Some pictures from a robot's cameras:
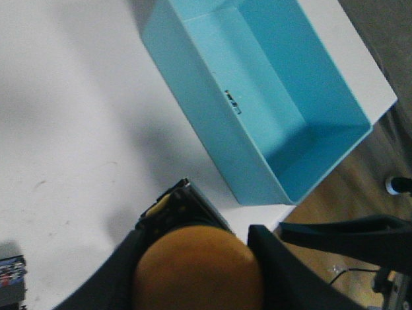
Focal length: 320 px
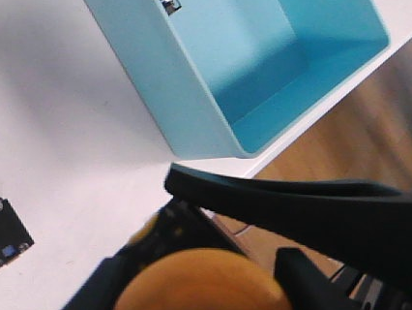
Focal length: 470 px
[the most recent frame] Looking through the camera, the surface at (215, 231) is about 140 mm away.
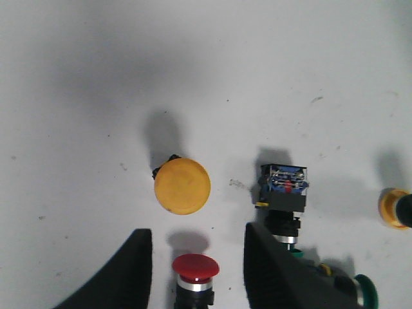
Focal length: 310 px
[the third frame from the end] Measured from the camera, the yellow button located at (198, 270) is 82 mm away.
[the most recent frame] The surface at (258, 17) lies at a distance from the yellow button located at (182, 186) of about 197 mm.
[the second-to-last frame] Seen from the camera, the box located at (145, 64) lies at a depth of 392 mm.
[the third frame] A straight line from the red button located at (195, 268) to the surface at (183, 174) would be 91 mm long.
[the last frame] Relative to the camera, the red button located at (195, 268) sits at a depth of 257 mm.
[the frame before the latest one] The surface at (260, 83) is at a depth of 506 mm.
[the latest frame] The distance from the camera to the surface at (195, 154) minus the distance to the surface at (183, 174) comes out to 75 mm.
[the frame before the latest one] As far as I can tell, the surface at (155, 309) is 82 mm from the camera.
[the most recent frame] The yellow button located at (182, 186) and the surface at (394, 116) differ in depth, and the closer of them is the yellow button located at (182, 186).
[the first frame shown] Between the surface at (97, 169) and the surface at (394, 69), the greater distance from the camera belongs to the surface at (394, 69).
